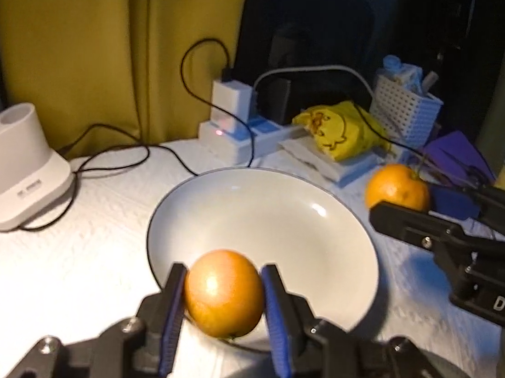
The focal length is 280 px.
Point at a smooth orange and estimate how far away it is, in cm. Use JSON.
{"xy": [223, 286], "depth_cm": 9.2}
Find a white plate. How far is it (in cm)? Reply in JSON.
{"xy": [269, 216], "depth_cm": 25.3}
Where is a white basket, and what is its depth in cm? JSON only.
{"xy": [407, 114], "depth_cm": 36.0}
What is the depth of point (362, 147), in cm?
32.4
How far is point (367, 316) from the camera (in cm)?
18.8
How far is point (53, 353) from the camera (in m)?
0.061
